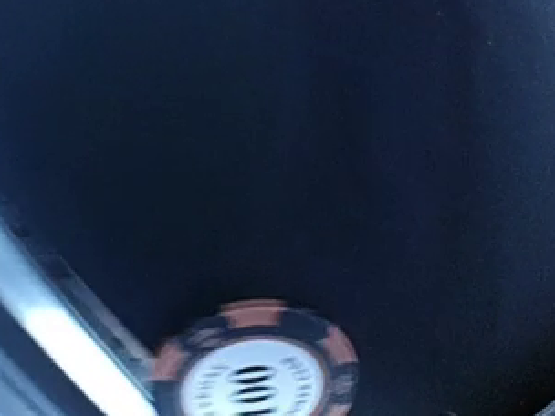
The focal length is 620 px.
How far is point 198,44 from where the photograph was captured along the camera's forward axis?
9.3cm

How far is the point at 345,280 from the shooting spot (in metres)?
0.114

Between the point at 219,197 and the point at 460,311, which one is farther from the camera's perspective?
the point at 460,311

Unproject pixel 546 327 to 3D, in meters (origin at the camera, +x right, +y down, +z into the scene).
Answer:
(0.063, 0.029, 0.135)

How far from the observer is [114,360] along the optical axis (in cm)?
10.7

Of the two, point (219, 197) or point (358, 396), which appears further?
point (358, 396)

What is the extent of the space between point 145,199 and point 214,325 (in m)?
0.026

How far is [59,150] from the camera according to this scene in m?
0.092

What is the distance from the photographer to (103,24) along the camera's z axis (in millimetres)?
87

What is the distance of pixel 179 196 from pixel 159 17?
29 mm

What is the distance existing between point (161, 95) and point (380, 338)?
0.210ft

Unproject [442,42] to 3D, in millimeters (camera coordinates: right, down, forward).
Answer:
(29, -28, 104)

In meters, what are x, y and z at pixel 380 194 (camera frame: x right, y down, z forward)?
(0.018, -0.002, 0.110)

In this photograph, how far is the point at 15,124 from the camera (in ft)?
0.291

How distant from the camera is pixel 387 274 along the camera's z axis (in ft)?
0.381

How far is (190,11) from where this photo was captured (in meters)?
0.090

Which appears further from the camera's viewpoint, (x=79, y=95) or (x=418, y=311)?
(x=418, y=311)

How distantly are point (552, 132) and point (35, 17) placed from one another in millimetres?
98

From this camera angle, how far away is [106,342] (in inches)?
4.15

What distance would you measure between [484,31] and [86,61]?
7.0cm
